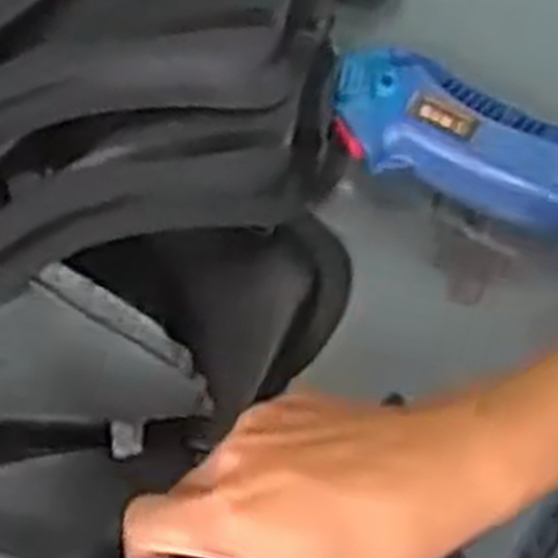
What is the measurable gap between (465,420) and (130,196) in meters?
0.161

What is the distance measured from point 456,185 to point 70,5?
0.173 metres

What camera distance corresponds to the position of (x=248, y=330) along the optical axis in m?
0.478

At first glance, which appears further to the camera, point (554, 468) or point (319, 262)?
point (319, 262)

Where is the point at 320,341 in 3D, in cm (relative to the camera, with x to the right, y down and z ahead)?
(1.7, 2.5, 47.8)

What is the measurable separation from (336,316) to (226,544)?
0.131m

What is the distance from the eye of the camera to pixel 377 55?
0.490 m

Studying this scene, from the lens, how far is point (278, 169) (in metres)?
0.469

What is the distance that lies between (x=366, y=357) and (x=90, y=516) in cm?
12.5

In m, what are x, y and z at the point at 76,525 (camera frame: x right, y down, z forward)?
(-0.073, 0.089, 0.431)

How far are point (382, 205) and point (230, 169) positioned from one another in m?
0.088

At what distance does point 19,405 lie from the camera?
0.431m

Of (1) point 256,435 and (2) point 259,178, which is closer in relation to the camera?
(1) point 256,435

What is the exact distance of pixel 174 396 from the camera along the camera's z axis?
0.456 metres

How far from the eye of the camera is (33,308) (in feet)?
1.483

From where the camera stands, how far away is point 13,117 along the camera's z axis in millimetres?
452

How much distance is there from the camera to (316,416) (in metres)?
0.395

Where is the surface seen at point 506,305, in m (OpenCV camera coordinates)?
(0.094, 0.011, 0.482)

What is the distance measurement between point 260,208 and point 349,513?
0.144 metres

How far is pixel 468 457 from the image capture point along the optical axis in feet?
1.204

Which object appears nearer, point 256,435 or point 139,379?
point 256,435
